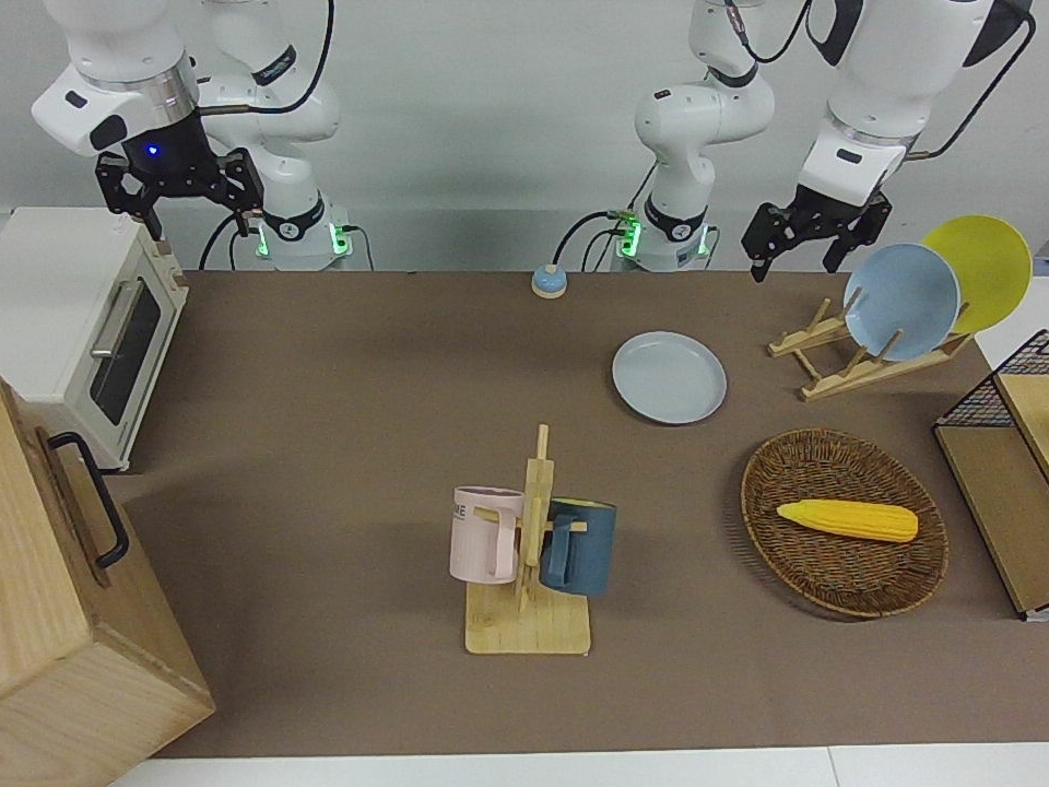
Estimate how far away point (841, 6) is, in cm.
58.6
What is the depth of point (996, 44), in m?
0.607
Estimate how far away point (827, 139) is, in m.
0.620
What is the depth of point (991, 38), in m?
0.602
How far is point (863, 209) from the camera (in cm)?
68.1
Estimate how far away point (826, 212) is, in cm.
68.4
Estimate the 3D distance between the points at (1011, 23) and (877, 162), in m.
0.162
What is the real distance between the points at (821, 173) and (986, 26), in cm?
18.8
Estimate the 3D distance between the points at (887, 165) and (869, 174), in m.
0.025
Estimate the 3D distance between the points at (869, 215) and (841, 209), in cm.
8.4
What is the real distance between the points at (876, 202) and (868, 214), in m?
0.015
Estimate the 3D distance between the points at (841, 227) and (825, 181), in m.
0.137
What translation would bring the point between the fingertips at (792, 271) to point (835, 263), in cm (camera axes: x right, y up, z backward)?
4.4, 0.6, 1.4
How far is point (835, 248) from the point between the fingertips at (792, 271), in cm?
5.1
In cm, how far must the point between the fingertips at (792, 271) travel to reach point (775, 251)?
7.2
